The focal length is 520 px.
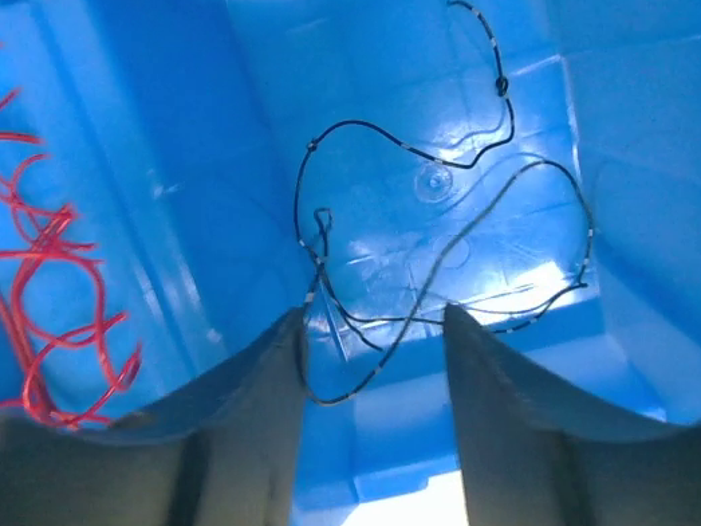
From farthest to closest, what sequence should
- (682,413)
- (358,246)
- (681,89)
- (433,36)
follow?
(358,246) → (433,36) → (682,413) → (681,89)

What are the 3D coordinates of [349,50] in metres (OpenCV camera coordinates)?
(0.000, -0.087, 0.213)

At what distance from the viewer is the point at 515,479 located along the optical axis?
0.074 meters

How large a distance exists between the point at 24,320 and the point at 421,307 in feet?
0.624

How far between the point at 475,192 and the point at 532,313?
2.53 inches

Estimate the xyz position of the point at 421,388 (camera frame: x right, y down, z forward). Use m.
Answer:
(0.034, 0.060, 0.248)

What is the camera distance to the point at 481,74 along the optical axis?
211mm

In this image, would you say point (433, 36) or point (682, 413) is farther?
point (433, 36)

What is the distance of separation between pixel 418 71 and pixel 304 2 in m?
0.053

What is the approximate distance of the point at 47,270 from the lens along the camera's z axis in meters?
0.251

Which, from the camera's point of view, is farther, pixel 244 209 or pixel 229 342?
pixel 244 209

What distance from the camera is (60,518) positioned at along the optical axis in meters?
0.043

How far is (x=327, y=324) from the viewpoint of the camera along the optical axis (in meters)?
0.251

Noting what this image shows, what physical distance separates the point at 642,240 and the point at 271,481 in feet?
0.480

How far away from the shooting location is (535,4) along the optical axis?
0.200 m

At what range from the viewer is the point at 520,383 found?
3.43 inches

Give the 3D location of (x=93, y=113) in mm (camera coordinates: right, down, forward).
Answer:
(-58, -34, 121)

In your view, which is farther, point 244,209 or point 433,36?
point 433,36

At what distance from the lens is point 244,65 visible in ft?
0.704

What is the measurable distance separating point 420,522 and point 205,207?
0.226 meters

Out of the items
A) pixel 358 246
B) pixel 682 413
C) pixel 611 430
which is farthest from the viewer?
pixel 358 246

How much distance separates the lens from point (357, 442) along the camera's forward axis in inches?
9.16

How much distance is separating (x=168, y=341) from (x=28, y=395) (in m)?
0.157
